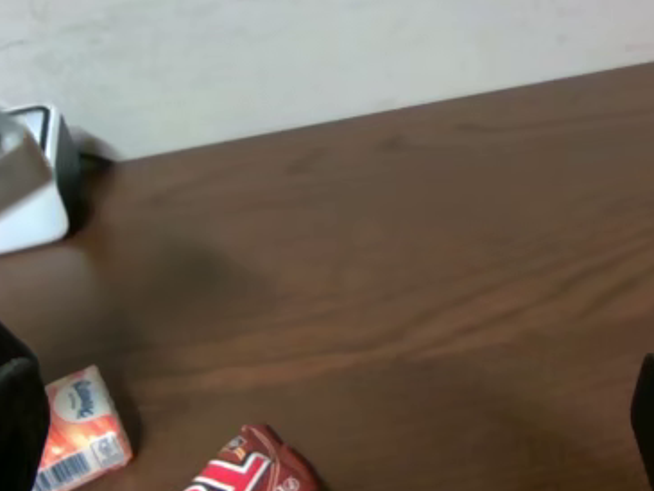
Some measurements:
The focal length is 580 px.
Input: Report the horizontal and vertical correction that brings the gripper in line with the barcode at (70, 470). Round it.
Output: 12 cm to the left, 15 cm down.
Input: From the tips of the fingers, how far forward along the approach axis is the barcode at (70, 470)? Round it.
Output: 12 cm.
